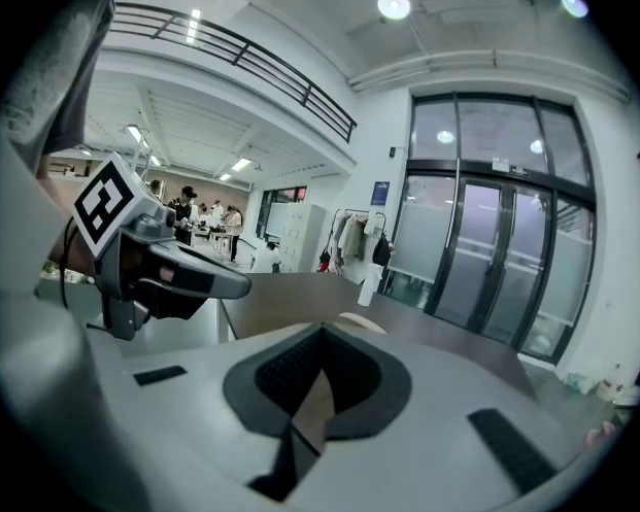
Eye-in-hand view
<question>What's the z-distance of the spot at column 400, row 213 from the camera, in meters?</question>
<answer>2.594 meters</answer>
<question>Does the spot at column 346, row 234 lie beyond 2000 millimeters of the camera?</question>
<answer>yes</answer>
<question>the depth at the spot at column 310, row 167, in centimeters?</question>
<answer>382.3 centimeters</answer>
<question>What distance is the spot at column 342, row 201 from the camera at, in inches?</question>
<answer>124.4 inches</answer>
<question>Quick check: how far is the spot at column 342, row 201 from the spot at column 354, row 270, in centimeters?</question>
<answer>146.8 centimeters</answer>
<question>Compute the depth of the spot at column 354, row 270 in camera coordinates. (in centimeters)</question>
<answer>287.0 centimeters</answer>
